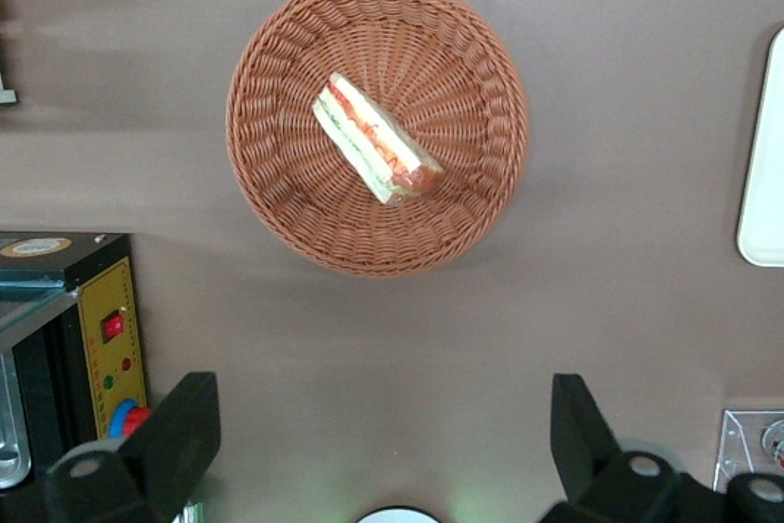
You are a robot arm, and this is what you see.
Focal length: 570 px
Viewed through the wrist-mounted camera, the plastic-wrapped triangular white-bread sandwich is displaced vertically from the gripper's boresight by 2.8 centimetres up.
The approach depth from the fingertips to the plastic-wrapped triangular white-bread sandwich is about 33.5 centimetres.
